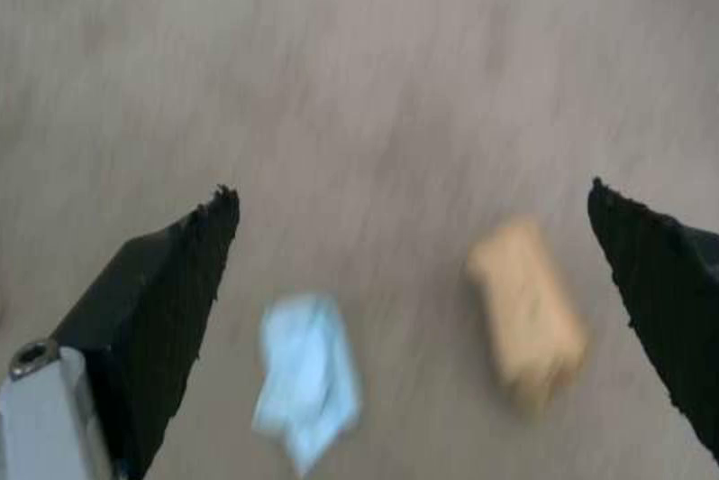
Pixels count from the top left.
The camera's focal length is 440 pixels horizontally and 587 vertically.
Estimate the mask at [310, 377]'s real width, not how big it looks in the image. 0.108 m
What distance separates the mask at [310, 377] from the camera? 0.476 m
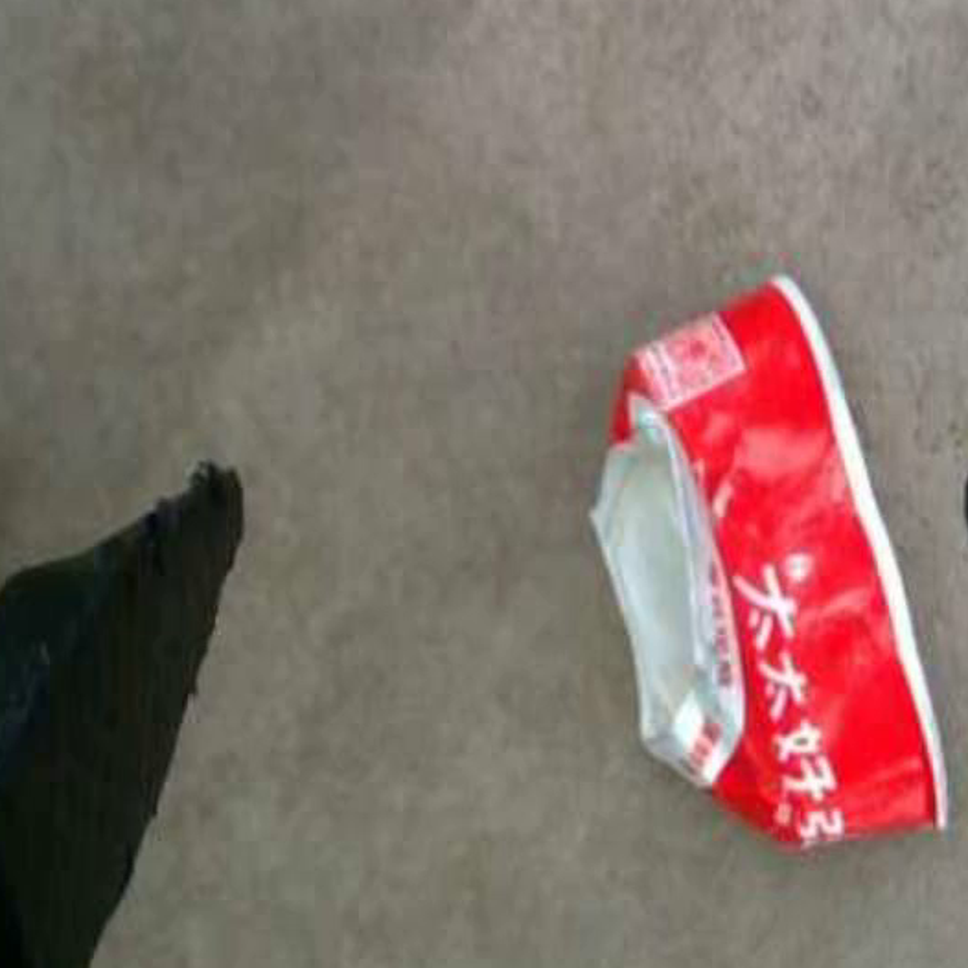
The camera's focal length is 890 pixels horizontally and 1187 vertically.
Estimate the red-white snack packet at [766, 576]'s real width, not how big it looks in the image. 0.103 m
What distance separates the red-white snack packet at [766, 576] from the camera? 0.333 m
